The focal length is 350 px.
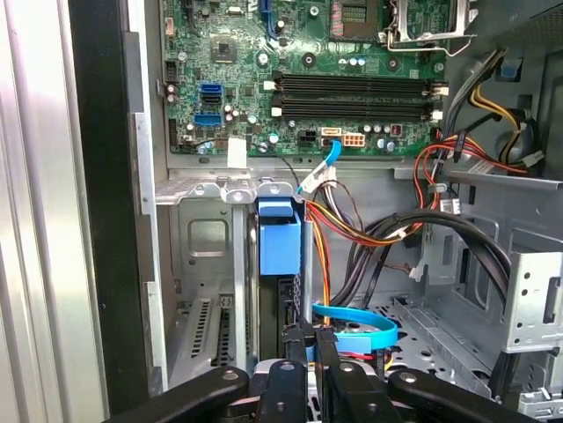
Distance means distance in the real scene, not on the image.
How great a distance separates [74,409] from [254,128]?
0.342 m

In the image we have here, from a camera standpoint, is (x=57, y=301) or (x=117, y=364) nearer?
(x=117, y=364)

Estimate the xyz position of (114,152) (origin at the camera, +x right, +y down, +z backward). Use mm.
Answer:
(-71, -27, -148)

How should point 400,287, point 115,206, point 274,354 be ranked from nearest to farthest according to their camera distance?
point 115,206
point 274,354
point 400,287

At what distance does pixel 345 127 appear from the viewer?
0.317 metres

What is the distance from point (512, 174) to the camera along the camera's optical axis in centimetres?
32.4

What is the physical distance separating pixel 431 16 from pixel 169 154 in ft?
0.871

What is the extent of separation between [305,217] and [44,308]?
29.8 cm

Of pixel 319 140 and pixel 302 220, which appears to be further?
pixel 319 140

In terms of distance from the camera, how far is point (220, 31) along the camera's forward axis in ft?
0.962

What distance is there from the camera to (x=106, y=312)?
16.0cm

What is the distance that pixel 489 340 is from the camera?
267 mm

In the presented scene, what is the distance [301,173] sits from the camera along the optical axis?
330mm

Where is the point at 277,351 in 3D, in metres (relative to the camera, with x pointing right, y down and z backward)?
(-0.002, 0.077, -0.198)

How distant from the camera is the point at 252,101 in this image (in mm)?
305

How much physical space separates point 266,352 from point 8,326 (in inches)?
11.67

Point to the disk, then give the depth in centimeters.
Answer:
(280, 249), 18.3 centimeters

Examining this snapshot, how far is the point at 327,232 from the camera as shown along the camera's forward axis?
1.119 ft

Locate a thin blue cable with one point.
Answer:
[356, 318]
